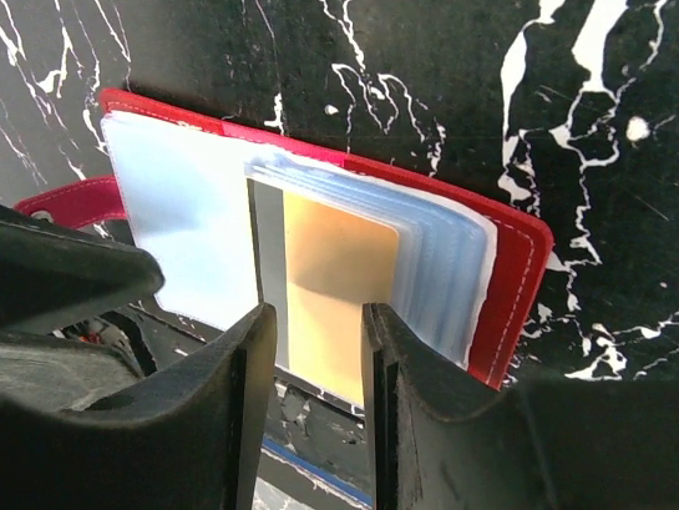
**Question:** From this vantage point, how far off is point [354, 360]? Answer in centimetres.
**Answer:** about 17.3 centimeters

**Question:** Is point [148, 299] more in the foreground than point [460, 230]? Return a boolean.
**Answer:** false

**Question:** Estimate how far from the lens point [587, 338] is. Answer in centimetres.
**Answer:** about 12.8 centimeters

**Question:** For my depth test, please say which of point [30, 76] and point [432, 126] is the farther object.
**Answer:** point [30, 76]

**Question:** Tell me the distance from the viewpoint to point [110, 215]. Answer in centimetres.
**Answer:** about 21.0 centimeters

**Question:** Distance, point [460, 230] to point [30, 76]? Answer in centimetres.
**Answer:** about 19.2 centimeters

